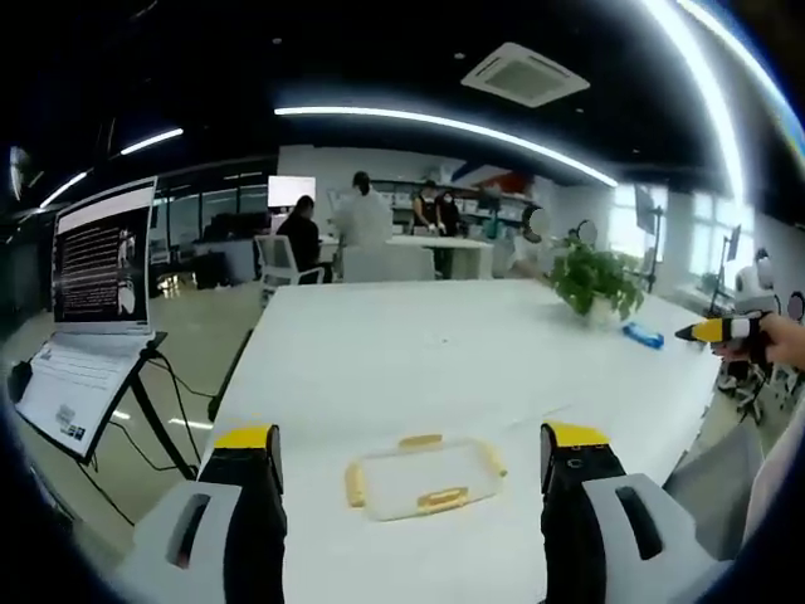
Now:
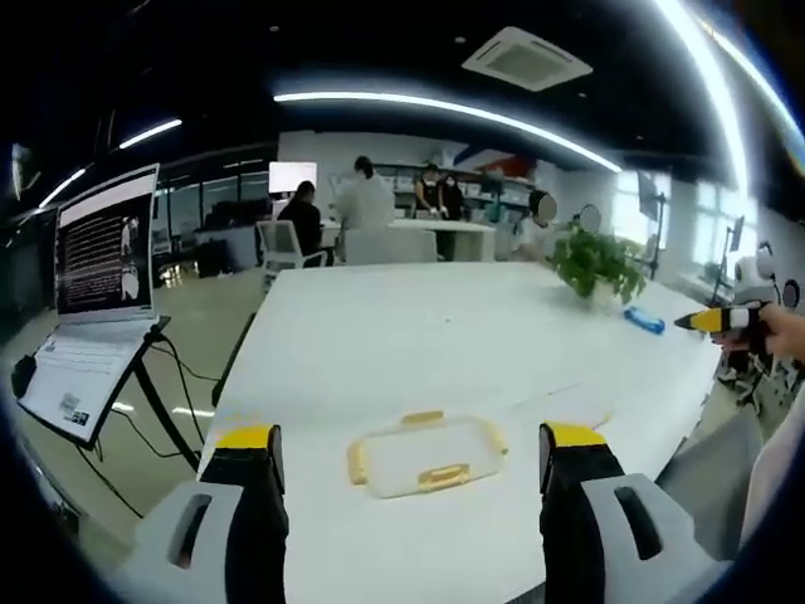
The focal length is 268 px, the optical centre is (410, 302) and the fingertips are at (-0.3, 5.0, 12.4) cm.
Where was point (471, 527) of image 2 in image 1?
[469, 549]
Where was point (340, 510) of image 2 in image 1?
[338, 531]
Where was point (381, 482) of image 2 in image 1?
[379, 505]
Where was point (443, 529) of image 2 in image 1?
[442, 550]
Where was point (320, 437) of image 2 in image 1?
[318, 455]
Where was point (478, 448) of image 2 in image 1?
[476, 471]
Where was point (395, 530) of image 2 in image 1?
[394, 552]
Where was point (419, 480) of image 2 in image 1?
[418, 503]
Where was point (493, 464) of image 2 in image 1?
[491, 487]
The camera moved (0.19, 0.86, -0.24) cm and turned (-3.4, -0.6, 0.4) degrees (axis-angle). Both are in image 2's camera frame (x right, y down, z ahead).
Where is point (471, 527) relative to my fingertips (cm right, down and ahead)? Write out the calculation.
Same point in image 1: (469, 549)
Lens distortion: too large to triangulate
Estimated depth ~ 20.3 cm
Right of the camera ~ 6.4 cm
Down from the camera ~ 23.9 cm
From the fingertips = (right, down, depth) - fingertips = (6.4, 23.9, 20.3) - (-0.3, 5.0, 12.4) = (6.7, 18.9, 7.9) cm
If I closed now, would that point be between the fingertips? no
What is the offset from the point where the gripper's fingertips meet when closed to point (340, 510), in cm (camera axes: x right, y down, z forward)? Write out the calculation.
Same point in image 1: (338, 531)
Lens distortion: too large to triangulate
Estimated depth ~ 21.9 cm
Right of the camera ~ -7.7 cm
Down from the camera ~ 22.6 cm
From the fingertips = (right, down, depth) - fingertips = (-7.7, 22.6, 21.9) - (-0.3, 5.0, 12.4) = (-7.4, 17.6, 9.5) cm
If I closed now, would that point be between the fingertips? no
